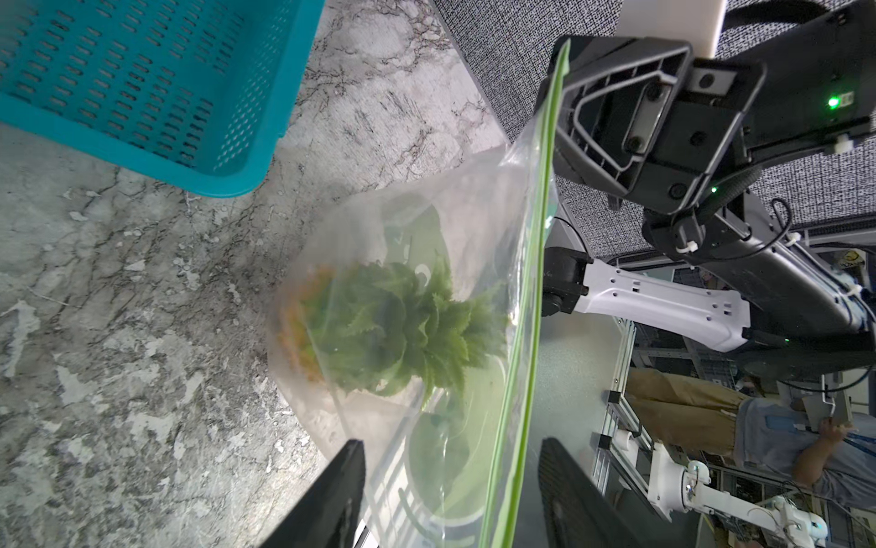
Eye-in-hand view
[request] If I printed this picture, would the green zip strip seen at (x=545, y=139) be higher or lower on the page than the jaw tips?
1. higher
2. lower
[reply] 1. higher
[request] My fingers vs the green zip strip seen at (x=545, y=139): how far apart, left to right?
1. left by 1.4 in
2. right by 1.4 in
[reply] 2. right by 1.4 in
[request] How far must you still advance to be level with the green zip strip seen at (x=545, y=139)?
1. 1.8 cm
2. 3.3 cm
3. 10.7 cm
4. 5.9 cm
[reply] 4. 5.9 cm
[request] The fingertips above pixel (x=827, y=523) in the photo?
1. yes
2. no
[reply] 1. yes
